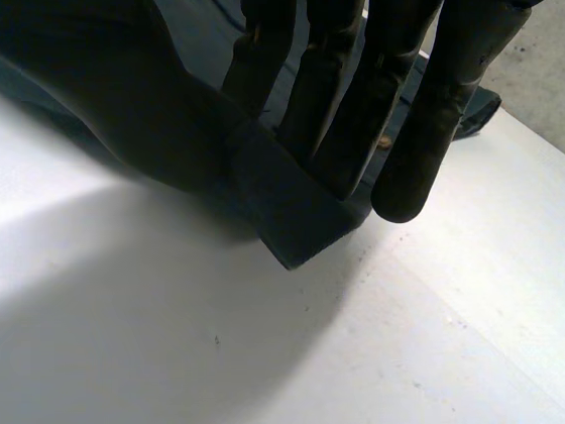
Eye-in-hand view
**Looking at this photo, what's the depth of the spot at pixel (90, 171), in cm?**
I'd estimate 13.8 centimetres.

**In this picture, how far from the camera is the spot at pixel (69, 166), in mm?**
Roughly 136 millimetres.

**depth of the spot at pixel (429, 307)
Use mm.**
That's 169 millimetres.

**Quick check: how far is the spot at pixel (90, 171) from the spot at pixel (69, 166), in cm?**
Just about 0.7 centimetres.

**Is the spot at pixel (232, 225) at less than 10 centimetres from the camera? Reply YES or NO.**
NO

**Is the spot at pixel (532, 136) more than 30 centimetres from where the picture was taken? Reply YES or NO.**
YES

